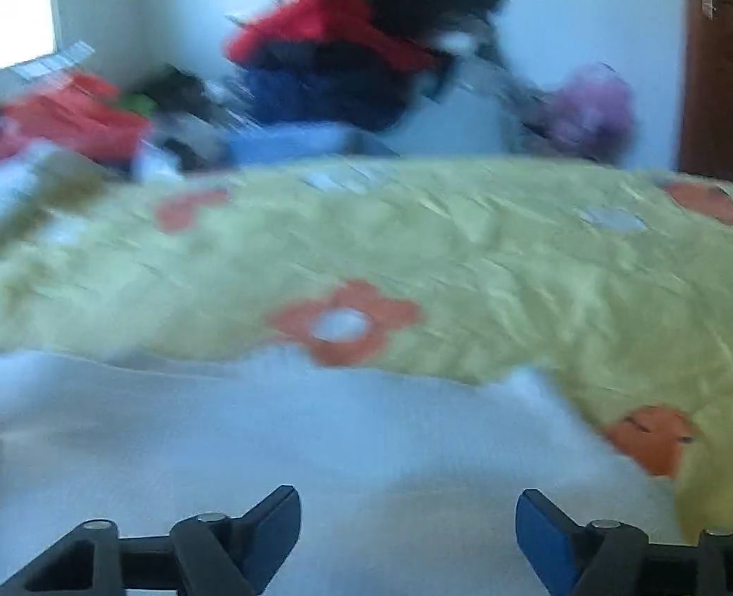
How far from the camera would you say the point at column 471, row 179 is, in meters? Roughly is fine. Somewhere near 0.52 meters.
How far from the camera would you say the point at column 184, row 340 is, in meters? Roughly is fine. Somewhere near 0.32 meters.
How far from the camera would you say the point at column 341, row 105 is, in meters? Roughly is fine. Somewhere near 1.49 meters.
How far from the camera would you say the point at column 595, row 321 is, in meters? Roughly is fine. Somewhere near 0.28 meters.
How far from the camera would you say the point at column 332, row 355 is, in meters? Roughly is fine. Somewhere near 0.29 meters.
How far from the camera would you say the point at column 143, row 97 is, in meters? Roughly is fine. Somewhere near 2.24 meters.
